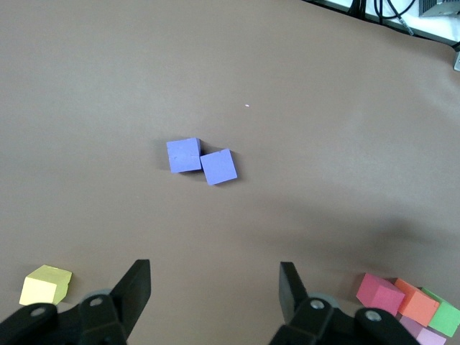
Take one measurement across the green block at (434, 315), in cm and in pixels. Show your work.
True size ≈ 6.2 cm
Edge pixels: (429, 325), (444, 300)
Size in pixels = sqrt((444 - 429)^2 + (325 - 300)^2) = 29 px
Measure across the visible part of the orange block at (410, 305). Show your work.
True size ≈ 6.2 cm
Edge pixels: (405, 316), (419, 290)
Size in pixels = sqrt((419 - 405)^2 + (316 - 290)^2) = 30 px
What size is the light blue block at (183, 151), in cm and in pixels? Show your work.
True size ≈ 6.1 cm
Edge pixels: (182, 140), (187, 171)
Size in pixels = sqrt((187 - 182)^2 + (171 - 140)^2) = 31 px
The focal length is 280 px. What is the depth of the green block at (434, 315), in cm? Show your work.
Depth = focal length * true size / size in pixels = 280 * 6.2 / 29 = 59.9 cm
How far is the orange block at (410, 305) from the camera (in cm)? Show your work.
Depth = focal length * true size / size in pixels = 280 * 6.2 / 30 = 57.9 cm
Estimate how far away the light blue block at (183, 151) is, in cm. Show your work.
Depth = focal length * true size / size in pixels = 280 * 6.1 / 31 = 55.1 cm
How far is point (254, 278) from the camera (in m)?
0.63
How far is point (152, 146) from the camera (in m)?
0.59
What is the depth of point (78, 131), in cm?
58.7
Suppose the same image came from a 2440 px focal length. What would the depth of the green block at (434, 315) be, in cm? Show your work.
Depth = focal length * true size / size in pixels = 2440 * 6.2 / 29 = 521.7 cm
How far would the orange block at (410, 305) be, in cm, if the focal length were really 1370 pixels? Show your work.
Depth = focal length * true size / size in pixels = 1370 * 6.2 / 30 = 283.1 cm
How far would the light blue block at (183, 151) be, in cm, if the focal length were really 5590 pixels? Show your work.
Depth = focal length * true size / size in pixels = 5590 * 6.1 / 31 = 1100.0 cm
